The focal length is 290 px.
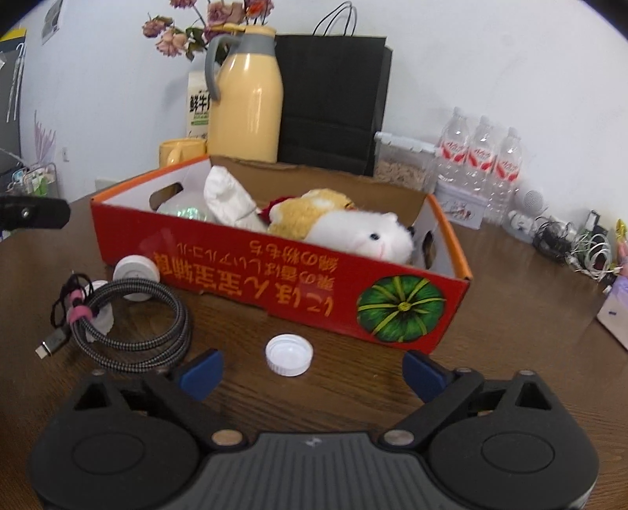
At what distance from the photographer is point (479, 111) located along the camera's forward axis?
0.477m

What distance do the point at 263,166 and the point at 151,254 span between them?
0.225 metres

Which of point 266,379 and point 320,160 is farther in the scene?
point 320,160

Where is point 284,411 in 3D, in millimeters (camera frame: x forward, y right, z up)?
(158, -18, -75)

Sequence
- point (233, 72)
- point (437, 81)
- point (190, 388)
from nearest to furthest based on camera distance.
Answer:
1. point (190, 388)
2. point (233, 72)
3. point (437, 81)

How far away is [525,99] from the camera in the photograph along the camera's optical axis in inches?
16.26

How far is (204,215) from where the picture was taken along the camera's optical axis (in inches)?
9.47

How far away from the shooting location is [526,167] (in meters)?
0.490

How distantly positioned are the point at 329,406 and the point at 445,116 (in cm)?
62.6

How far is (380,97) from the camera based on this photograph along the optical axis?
0.471m

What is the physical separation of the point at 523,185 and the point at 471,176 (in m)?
0.124

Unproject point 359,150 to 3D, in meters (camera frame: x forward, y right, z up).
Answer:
(0.522, 0.087, 0.257)

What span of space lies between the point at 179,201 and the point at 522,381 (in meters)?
0.329

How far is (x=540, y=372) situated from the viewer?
7.87 inches

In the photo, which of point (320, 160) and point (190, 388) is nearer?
point (190, 388)

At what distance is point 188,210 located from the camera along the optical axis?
234 mm

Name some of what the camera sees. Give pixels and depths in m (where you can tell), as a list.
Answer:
- white bottle cap (289, 354): 0.183 m
- red cardboard box (275, 270): 0.196 m
- plush toy (353, 228): 0.209 m
- coiled braided cable (134, 317)

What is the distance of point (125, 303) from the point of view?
0.209m
